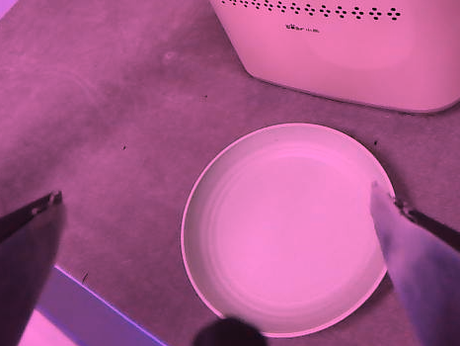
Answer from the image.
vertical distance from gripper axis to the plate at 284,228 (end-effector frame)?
Down: 17.9 centimeters.
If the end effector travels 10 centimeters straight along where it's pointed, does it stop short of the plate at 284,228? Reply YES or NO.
YES.
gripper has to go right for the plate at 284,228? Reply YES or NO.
YES.
